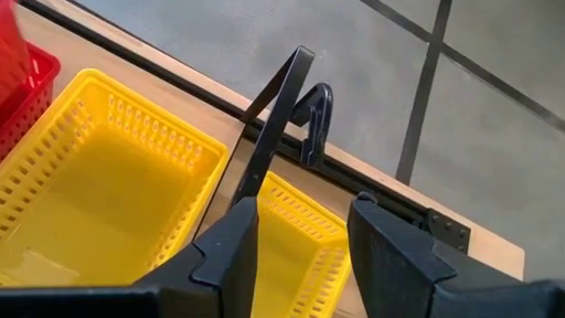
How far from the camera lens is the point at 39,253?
25.2 centimetres

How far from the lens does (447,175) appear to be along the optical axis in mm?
1560

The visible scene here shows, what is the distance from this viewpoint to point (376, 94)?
1544 mm

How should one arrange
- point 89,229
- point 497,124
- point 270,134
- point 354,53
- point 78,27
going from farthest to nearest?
point 497,124 → point 354,53 → point 78,27 → point 89,229 → point 270,134

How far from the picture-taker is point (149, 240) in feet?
0.919

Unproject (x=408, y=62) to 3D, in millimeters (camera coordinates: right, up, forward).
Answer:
(587, 451, 1674)

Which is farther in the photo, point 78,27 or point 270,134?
point 78,27

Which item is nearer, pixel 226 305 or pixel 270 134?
pixel 226 305

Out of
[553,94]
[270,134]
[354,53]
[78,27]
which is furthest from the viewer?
[553,94]

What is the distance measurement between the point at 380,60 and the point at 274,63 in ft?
1.722

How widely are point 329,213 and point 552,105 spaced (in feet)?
7.352

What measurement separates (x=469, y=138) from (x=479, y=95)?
27.4 cm

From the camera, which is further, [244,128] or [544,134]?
[544,134]

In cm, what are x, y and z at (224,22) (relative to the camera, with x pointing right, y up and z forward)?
(-22.3, 52.4, 135.9)

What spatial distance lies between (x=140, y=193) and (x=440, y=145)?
5.073ft

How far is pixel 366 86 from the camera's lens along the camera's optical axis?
153.5 cm

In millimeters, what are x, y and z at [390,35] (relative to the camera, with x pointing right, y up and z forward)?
(504, 579, 1681)

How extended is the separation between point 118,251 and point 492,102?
198.0 cm

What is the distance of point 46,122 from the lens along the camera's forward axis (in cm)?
21.8

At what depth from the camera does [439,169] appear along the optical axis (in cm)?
155.5

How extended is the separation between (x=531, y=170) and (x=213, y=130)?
75.81 inches

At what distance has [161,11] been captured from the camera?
1.271 metres

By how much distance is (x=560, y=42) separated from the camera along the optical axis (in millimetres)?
2216
